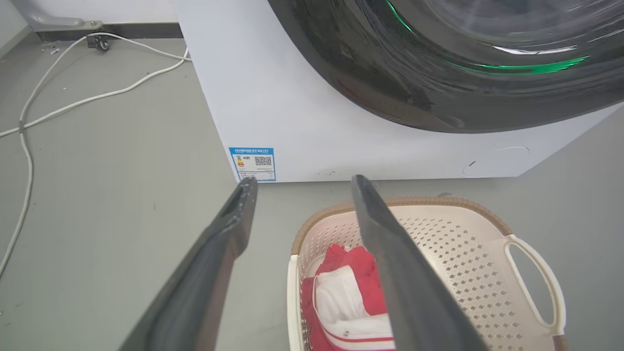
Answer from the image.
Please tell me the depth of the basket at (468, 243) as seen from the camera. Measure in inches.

Estimated at 14.5in.

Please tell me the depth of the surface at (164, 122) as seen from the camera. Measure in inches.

Estimated at 24.0in.

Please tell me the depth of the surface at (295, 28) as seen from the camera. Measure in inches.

Estimated at 7.3in.

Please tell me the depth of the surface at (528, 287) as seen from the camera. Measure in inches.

Estimated at 15.9in.

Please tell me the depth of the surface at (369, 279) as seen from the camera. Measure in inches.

Estimated at 12.6in.

